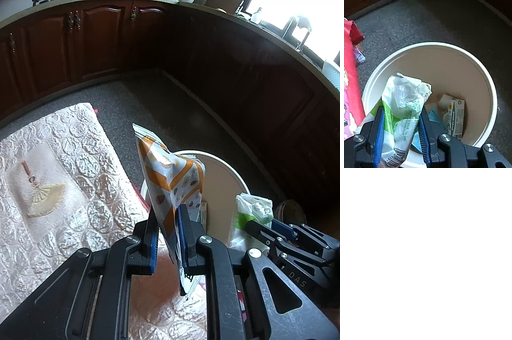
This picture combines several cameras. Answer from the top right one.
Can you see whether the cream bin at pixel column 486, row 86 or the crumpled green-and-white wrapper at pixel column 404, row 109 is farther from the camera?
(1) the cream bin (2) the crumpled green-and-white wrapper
1
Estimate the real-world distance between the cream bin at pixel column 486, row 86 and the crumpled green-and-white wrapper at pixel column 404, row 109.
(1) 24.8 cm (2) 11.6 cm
1
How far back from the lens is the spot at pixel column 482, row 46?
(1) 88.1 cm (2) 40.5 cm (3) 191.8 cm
1
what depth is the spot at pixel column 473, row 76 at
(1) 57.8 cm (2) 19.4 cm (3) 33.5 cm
3
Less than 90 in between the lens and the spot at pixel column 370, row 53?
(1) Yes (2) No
1
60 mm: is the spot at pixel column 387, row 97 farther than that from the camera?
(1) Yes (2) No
1
